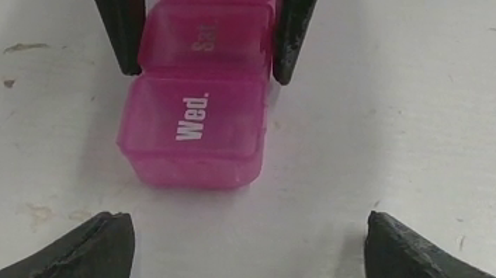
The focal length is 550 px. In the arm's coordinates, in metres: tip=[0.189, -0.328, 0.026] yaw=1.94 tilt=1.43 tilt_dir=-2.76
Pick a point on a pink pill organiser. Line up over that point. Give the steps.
Pink pill organiser: at (193, 129)
Going straight down, the gripper lands at: (247, 238)
Gap right in the picture ≈ -0.013 m
Gap up in the picture ≈ 0.021 m
Picture right, in the arm's axes = (cos(yaw), sin(yaw)) = (cos(1.94), sin(1.94)) = (-0.361, 0.933)
Picture up, in the arm's axes = (-sin(yaw), cos(yaw)) = (-0.933, -0.361)
Move = gap right * picture right + gap up * picture up = -0.013 * (-0.361, 0.933) + 0.021 * (-0.933, -0.361) = (-0.015, -0.020) m
Goal = tip + move = (0.189, -0.328) + (-0.015, -0.020) = (0.174, -0.348) m
Length of the move = sqrt((-0.015)^2 + (-0.020)^2) = 0.025 m
Lined up before the move (within 0.02 m)? 0.025 >= 0.02, so no
